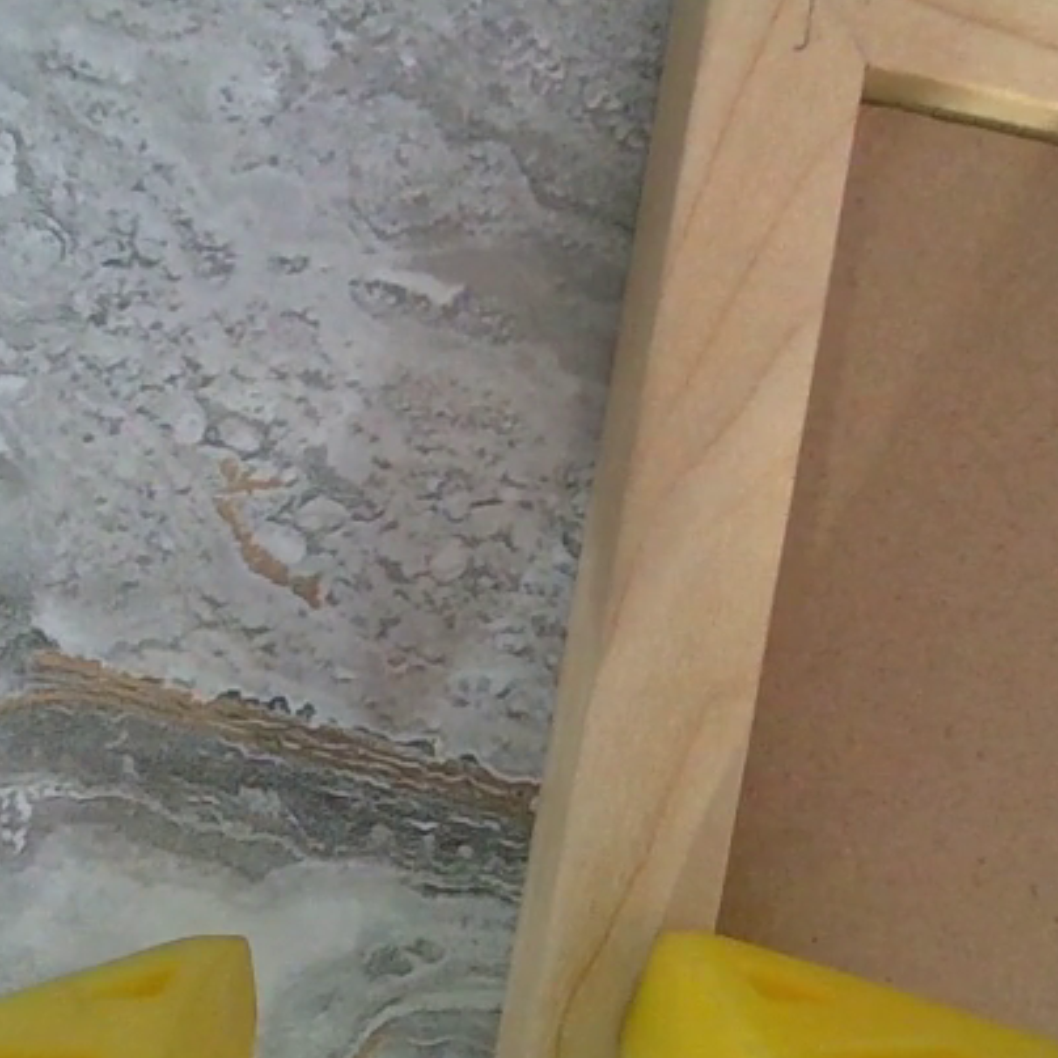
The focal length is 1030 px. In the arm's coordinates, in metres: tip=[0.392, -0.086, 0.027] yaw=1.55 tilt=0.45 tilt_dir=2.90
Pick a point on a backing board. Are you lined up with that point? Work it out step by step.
Backing board: at (1009, 556)
Spot straight below the gripper: (446, 948)
Offset right in the picture ≈ 0.057 m
Offset up in the picture ≈ 0.040 m
Picture right, in the arm's axes = (cos(yaw), sin(yaw)) = (cos(1.55), sin(1.55)) = (0.021, 1.000)
Picture up, in the arm's axes = (-sin(yaw), cos(yaw)) = (-1.000, 0.021)
Move = offset right × picture right + offset up × picture up = 0.057 × (0.021, 1.000) + 0.040 × (-1.000, 0.021) = (-0.039, 0.058) m
Target = tip + move = (0.392, -0.086) + (-0.039, 0.058) = (0.353, -0.028) m
Distance to move = √((-0.039)² + 0.058²) = 0.070 m
Lined up (within 0.02 m)? 0.070 ≥ 0.02, so no
